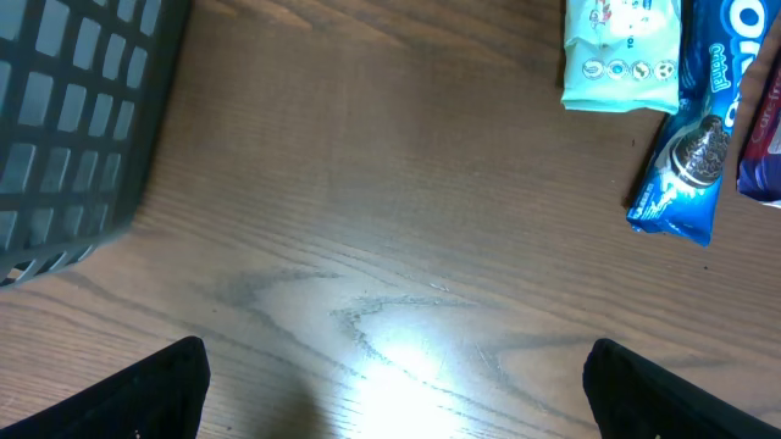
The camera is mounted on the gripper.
Input: How far away along the pointing direction is the green wipes packet from the gripper fingertips? Reply in plain English.
Output: 8.5 inches or so.
Input: how much left or right till im lined up with the green wipes packet
Reply in plain English.
Output: Roughly 6.0 inches right for the green wipes packet.
